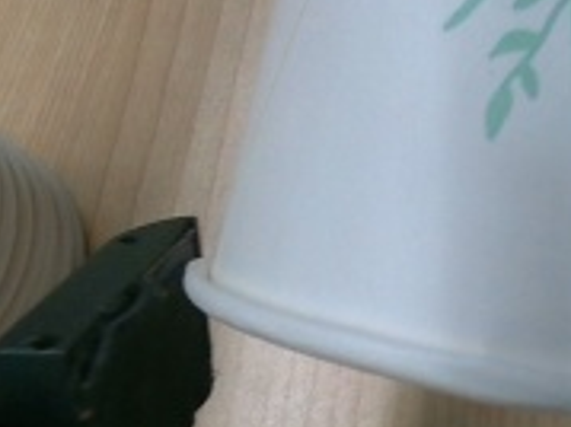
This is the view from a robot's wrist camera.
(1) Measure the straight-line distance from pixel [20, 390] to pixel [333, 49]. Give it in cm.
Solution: Going straight from pixel [20, 390] to pixel [333, 49] covers 4.5 centimeters.
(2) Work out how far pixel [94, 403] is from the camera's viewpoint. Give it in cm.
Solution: In this image, the depth of pixel [94, 403] is roughly 7.1 centimeters.
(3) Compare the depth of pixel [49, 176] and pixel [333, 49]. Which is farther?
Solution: Depth comparison of pixel [49, 176] and pixel [333, 49]: the farther is pixel [49, 176].
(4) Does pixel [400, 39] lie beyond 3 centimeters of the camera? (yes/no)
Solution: Yes
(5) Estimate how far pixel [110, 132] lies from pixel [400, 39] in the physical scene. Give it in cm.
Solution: Pixel [400, 39] and pixel [110, 132] are 14.4 centimeters apart.
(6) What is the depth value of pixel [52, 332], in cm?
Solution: From the viewpoint of this photo, pixel [52, 332] is 7.3 centimeters away.
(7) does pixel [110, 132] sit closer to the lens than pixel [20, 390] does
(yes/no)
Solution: No
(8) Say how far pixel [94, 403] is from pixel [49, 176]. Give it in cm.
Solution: Measured point to point, pixel [94, 403] and pixel [49, 176] are 12.9 centimeters apart.
